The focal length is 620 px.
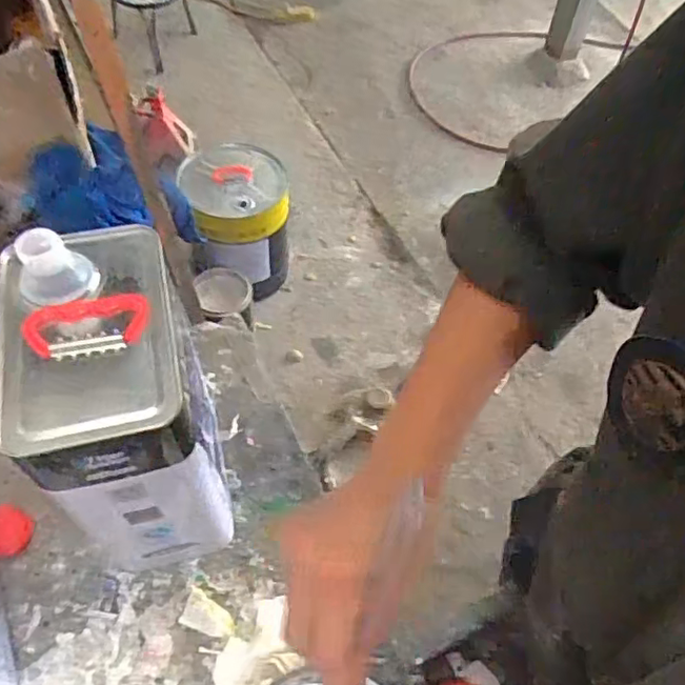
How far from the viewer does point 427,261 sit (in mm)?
1933

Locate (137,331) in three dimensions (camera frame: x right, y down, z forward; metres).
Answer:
(-0.134, -0.007, 0.422)

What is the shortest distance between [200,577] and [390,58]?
238.3 centimetres

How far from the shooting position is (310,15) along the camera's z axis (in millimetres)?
2605

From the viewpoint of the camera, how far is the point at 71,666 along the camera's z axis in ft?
1.764

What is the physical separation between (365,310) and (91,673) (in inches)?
52.65

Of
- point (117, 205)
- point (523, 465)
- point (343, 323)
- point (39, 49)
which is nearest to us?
point (39, 49)

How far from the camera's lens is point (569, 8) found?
2.282 metres

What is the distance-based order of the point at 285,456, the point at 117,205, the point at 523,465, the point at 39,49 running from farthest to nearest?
1. the point at 523,465
2. the point at 117,205
3. the point at 39,49
4. the point at 285,456

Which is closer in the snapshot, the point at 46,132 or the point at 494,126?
the point at 46,132

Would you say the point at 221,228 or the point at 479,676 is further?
the point at 221,228

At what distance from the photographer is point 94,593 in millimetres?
572

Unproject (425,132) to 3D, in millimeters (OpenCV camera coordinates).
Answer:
(282, -704, 2084)

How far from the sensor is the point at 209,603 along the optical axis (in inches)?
22.15

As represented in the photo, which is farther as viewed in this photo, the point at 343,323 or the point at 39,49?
the point at 343,323

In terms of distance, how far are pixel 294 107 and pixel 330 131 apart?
7.73 inches

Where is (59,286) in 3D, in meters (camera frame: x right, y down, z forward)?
(-0.185, -0.037, 0.427)

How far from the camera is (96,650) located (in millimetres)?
546

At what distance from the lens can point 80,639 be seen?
21.71 inches

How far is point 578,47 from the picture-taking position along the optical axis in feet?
8.026

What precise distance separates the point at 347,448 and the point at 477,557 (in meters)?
0.488

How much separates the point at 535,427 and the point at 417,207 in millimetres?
820

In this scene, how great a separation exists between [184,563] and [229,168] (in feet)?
3.952
